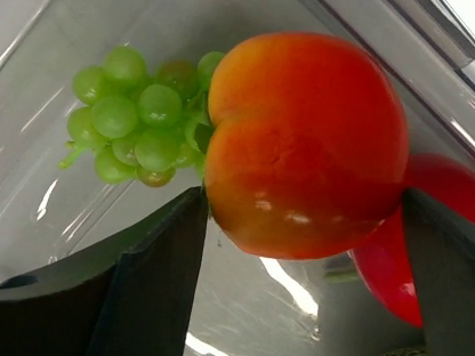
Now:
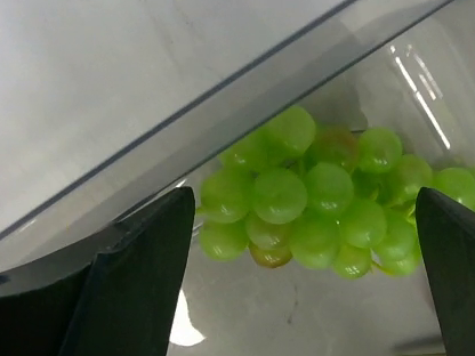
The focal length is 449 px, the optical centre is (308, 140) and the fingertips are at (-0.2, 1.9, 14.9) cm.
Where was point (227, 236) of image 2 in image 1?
[107, 160]
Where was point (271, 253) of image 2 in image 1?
[155, 172]
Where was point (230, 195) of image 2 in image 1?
[85, 122]
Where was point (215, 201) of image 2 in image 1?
[79, 130]
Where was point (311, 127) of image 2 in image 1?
[133, 59]
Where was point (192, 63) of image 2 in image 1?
[83, 39]
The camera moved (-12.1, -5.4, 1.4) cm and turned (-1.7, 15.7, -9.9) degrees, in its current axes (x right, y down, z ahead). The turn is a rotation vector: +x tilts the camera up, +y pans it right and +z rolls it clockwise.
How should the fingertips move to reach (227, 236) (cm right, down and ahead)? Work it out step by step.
In image 1: (107, 160)
Lens distortion: small
Corrected for the turn = (107, 160) rotated by (1.7, -15.7, 9.9) degrees = (-65, 96)
Shift in x = -65 - 227 = -292 px
Pixels from centre = -65 - 308 = -373 px
Depth = (focal length * move right - pixels from centre * move ahead) / shift = (449 * (-12.1) - (-373) * 1.4) / (-292) = (-5432.9 - (-522.2)) / (-292) = -4910.7 / (-292) = 16.8 cm
Right of the camera = (x - centre x) * depth / focal length = (227 - 308) * 16.8 / 449 = -3.0 cm
Down from the camera = (y - centre y) * depth / focal length = (236 - 140) * 16.8 / 449 = 3.6 cm
From the fingertips = (right, down, depth) - fingertips = (-3.0, 3.6, 16.8) - (-0.2, 1.9, 14.9) = (-2.8, 1.7, 1.9) cm
Between the fingers? no
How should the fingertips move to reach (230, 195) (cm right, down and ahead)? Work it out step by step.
In image 1: (85, 122)
Lens distortion: small
Corrected for the turn = (85, 122) rotated by (1.7, -15.7, 9.9) degrees = (-89, 45)
Shift in x = -89 - 230 = -319 px
Pixels from centre = -89 - 308 = -397 px
Depth = (focal length * move right - pixels from centre * move ahead) / shift = (449 * (-12.1) - (-397) * 1.4) / (-319) = (-5432.9 - (-555.8)) / (-319) = -4877.1 / (-319) = 15.3 cm
Right of the camera = (x - centre x) * depth / focal length = (230 - 308) * 15.3 / 449 = -2.7 cm
Down from the camera = (y - centre y) * depth / focal length = (195 - 140) * 15.3 / 449 = 1.9 cm
From the fingertips = (right, down, depth) - fingertips = (-2.7, 1.9, 15.3) - (-0.2, 1.9, 14.9) = (-2.5, 0.0, 0.4) cm
Between the fingers? maybe
